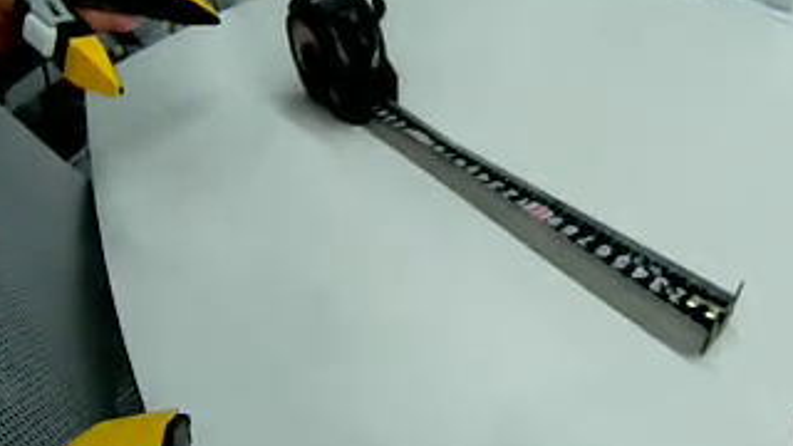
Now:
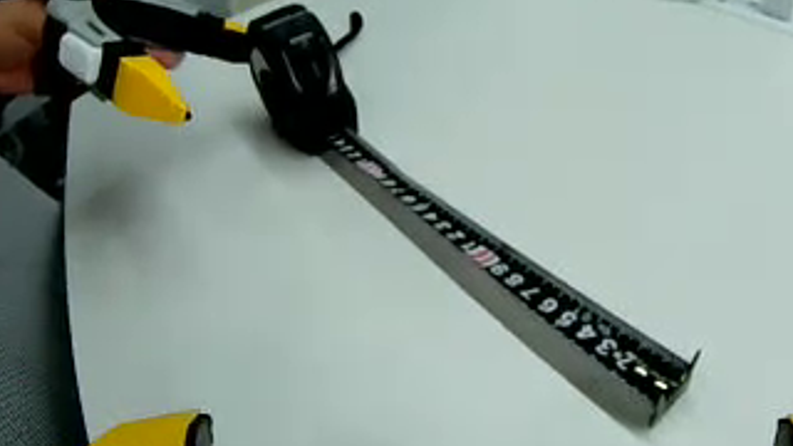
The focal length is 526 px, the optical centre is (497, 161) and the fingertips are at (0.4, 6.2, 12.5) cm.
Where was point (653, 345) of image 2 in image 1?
[700, 280]
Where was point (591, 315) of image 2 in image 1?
[642, 258]
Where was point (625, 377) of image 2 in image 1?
[679, 309]
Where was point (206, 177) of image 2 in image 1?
[245, 144]
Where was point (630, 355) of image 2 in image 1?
[680, 290]
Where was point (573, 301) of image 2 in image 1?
[625, 246]
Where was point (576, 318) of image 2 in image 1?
[629, 261]
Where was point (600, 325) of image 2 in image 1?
[652, 266]
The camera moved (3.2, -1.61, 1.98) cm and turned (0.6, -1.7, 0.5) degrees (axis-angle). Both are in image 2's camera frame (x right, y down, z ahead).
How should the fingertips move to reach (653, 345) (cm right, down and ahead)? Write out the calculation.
Match in image 1: (700, 280)
Lens distortion: noticeable, but triangulation still works here
Without the rotation = (700, 280) rotated by (-0.6, 1.7, -0.5) degrees = (720, 285)
Parallax in x = 720 − 653 = 67 px
Pixels from centre = 720 − 497 = 223 px
Depth = (focal length × move right − pixels from centre × move ahead) ÷ parallax = (526 × 3.2 − 223 × 1.98) ÷ 67 = (1683.2 − 441.54) ÷ 67 = 1241.66 ÷ 67 = 18.5 cm
Right of the camera ≈ 6.0 cm
Down from the camera ≈ 7.0 cm
Offset = (right, down, depth) − fingertips = (6.0, 7.0, 18.5) − (0.4, 6.2, 12.5) = (5.6, 0.8, 6.0) cm
If I closed now, would that point be between the fingertips? no
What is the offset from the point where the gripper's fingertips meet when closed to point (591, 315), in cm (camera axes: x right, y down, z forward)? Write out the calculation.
Match in image 1: (642, 258)
Lens distortion: small
Without the rotation = (642, 258) rotated by (-0.6, 1.7, -0.5) degrees = (660, 263)
Parallax in x = 660 − 591 = 69 px
Pixels from centre = 660 − 497 = 163 px
Depth = (focal length × move right − pixels from centre × move ahead) ÷ parallax = (526 × 3.2 − 163 × 1.98) ÷ 69 = (1683.2 − 322.74) ÷ 69 = 1360.46 ÷ 69 = 19.7 cm
Right of the camera ≈ 3.7 cm
Down from the camera ≈ 6.0 cm
Offset = (right, down, depth) − fingertips = (3.7, 6.0, 19.7) − (0.4, 6.2, 12.5) = (3.3, -0.2, 7.2) cm
If I closed now, would that point be between the fingertips? no
